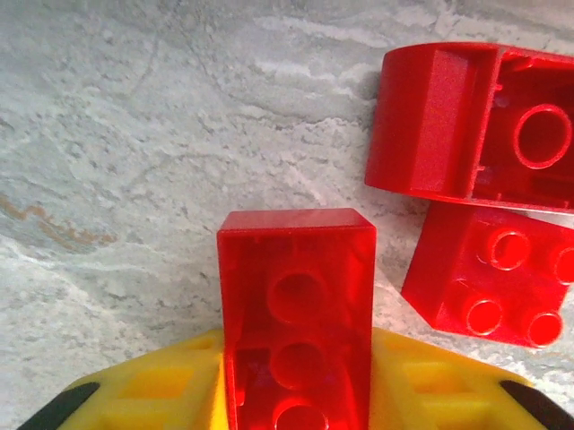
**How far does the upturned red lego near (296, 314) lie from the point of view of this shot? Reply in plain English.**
It's about 7.5 cm away.

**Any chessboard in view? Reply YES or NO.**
NO

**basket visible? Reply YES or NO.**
NO

